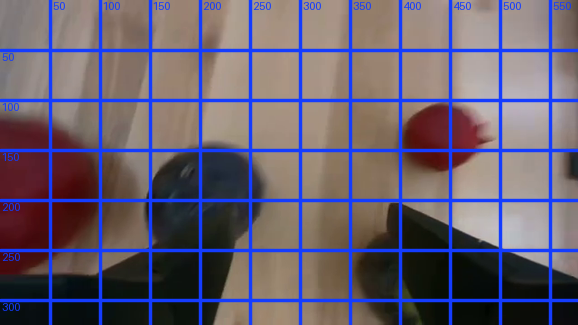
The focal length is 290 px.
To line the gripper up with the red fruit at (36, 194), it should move 122 millimetres to the left and 0 millimetres up.
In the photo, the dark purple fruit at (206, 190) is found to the left of the gripper.
